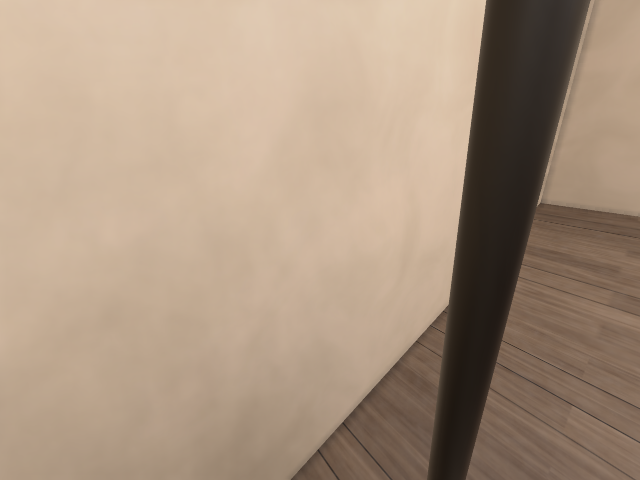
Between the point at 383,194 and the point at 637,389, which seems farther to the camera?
the point at 637,389

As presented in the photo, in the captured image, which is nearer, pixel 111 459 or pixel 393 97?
pixel 111 459

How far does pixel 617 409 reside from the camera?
95.8cm

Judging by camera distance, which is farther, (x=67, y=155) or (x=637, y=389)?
(x=637, y=389)

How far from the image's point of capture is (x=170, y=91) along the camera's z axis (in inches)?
15.73

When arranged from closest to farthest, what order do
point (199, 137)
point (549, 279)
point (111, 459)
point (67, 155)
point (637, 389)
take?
point (67, 155)
point (199, 137)
point (111, 459)
point (637, 389)
point (549, 279)

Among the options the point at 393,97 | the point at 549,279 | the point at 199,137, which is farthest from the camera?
the point at 549,279

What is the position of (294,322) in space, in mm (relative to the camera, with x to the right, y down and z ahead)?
(-74, 239, 727)

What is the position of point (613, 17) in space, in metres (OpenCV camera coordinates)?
(1.898, -1.439, 1.621)

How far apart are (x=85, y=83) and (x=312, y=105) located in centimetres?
38.7

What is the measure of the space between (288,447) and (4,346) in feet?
2.80

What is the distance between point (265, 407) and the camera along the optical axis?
75.2cm

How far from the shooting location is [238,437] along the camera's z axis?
28.17 inches

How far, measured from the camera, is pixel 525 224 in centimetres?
13.1

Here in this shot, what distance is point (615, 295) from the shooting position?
137.6 centimetres

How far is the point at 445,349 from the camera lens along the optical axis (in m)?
0.20

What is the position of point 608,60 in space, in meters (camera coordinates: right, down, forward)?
(1.967, -1.224, 1.709)

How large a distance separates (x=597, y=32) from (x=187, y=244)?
282.6cm

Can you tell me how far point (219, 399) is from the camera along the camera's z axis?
2.082 ft

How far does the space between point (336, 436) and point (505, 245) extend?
1228 millimetres

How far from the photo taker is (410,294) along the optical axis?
3.796ft

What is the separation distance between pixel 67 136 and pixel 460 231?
0.49 metres

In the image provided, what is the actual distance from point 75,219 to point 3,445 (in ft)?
1.24
